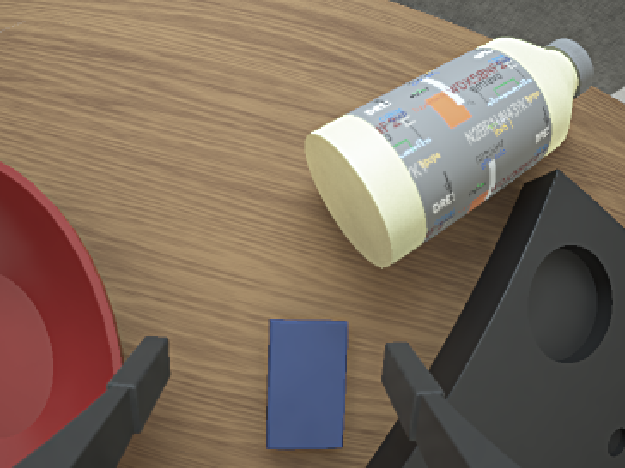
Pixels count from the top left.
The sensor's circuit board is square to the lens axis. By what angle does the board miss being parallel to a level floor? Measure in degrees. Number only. 11
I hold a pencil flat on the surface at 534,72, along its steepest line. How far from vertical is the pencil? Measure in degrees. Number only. 83
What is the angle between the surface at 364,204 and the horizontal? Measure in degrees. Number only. 90
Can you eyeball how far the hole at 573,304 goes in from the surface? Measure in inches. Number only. 0.5
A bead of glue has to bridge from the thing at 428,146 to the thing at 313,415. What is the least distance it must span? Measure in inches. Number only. 1.0
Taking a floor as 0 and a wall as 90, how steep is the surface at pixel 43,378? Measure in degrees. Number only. 2
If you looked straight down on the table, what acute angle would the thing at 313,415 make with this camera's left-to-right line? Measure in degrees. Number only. 89
